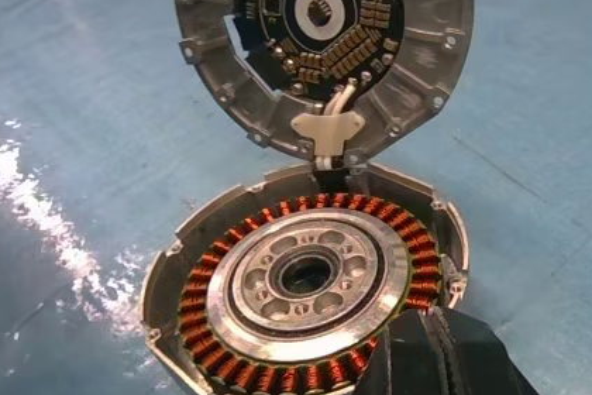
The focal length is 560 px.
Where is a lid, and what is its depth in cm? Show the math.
Location: (329, 31)
Edges: (181, 45), (468, 45)
Size in the image = 468 - 181 = 287 px
Actual size ~ 9.3 cm
Distance = focal length * actual size / size in the image = 560 * 9.3 / 287 = 18.1 cm
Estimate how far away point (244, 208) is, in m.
0.195
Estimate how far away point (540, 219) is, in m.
0.203
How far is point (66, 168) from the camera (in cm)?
28.9
